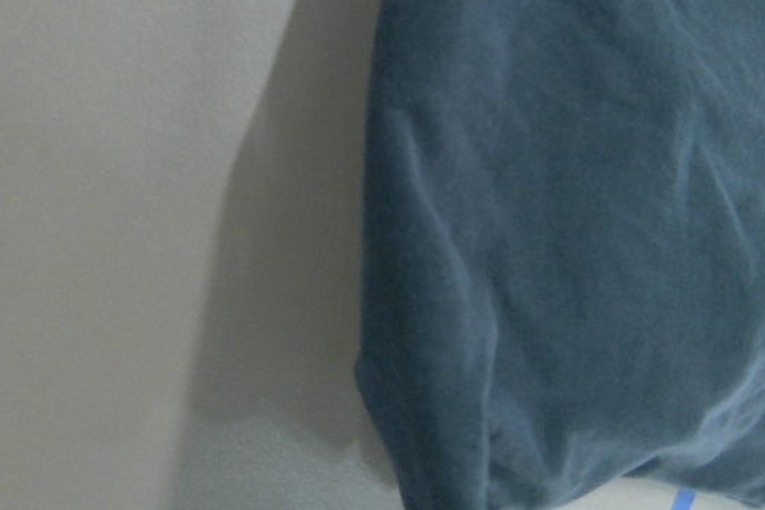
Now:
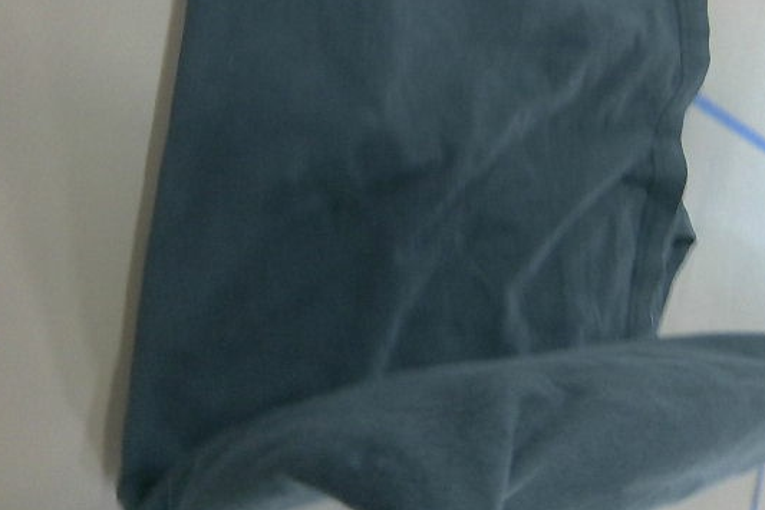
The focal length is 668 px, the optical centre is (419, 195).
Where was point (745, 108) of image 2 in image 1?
out of view
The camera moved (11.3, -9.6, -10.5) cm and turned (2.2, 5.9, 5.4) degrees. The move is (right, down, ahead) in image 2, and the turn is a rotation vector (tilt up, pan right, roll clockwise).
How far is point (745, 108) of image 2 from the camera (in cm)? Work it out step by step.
Same point in image 1: out of view, so can't triangulate
Depth by eye: about 53.2 cm
